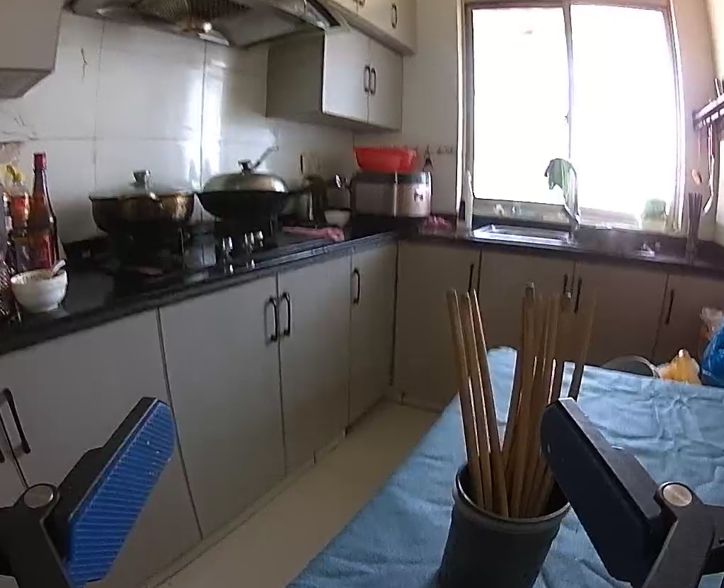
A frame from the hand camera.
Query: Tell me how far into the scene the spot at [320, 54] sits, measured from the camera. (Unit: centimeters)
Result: I'd estimate 151.7 cm.
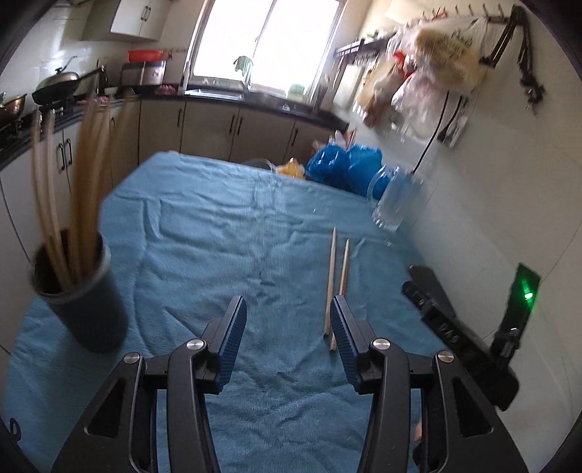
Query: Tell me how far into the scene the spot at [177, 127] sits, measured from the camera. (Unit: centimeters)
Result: I'd estimate 120.1 cm.
